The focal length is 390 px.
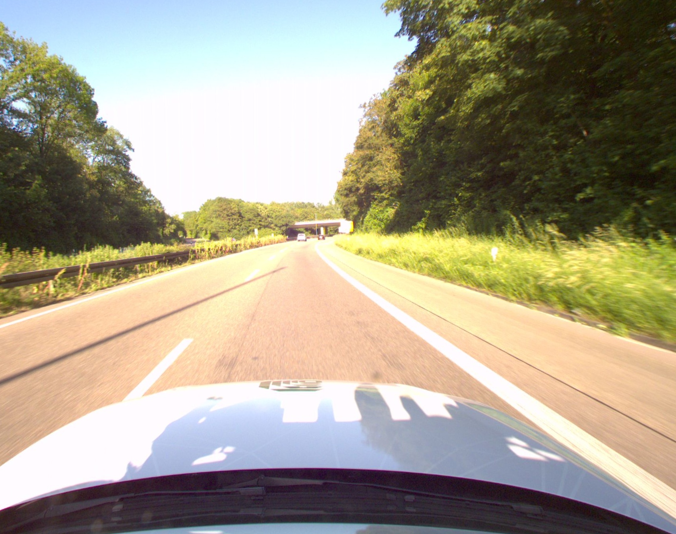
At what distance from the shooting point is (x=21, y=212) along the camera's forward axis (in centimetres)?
3312

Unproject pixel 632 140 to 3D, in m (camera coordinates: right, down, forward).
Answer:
(7.87, -3.45, 11.47)

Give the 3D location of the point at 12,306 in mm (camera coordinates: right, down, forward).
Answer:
(-7055, 879, 7551)

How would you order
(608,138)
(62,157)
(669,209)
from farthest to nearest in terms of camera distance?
(62,157)
(608,138)
(669,209)

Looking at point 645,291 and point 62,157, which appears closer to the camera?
point 645,291

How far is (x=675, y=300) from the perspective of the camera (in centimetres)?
603

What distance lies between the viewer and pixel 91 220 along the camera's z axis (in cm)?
4724

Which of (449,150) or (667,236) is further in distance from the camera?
(449,150)

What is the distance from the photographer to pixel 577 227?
43.9 feet

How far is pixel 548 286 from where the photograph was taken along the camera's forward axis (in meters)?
8.24

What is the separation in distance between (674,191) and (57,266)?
1636 centimetres

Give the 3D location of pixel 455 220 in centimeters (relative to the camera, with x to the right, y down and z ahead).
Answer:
(643, -266, 2276)

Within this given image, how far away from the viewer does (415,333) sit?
6.28m

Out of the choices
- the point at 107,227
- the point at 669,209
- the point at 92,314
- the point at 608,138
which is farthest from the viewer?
the point at 107,227

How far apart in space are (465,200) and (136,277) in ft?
53.5

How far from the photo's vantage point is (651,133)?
10439 mm

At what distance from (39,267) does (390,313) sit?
10402mm

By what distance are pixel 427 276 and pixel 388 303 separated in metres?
5.68

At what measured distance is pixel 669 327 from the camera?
597 cm

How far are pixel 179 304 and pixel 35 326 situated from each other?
2835 millimetres

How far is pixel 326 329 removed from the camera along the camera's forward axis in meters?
6.33

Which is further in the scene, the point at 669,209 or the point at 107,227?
the point at 107,227

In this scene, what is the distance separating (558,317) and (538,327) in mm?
1189
